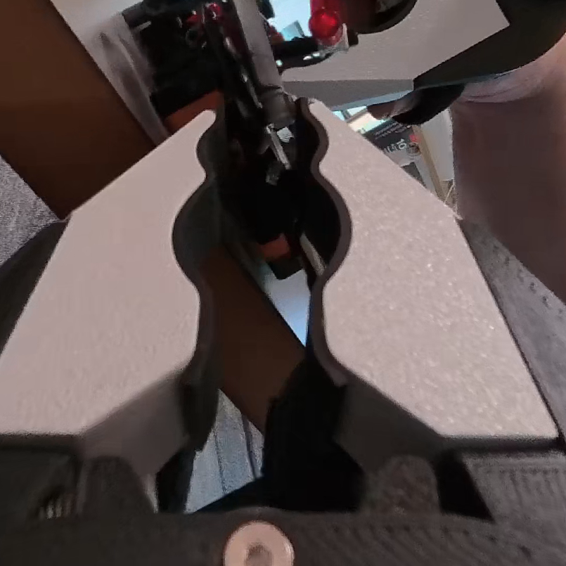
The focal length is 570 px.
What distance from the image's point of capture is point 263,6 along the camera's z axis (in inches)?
5.58

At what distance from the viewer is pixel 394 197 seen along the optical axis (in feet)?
0.326

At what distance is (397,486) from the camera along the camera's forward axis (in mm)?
64

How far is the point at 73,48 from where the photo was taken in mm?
114

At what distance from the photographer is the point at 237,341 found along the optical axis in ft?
0.605

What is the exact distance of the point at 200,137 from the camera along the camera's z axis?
11.2 cm

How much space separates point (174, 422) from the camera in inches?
2.98

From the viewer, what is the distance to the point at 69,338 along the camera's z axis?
0.249ft

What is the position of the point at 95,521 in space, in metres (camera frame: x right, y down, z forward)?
(-0.017, 0.021, 0.057)

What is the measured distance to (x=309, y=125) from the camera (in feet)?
0.388
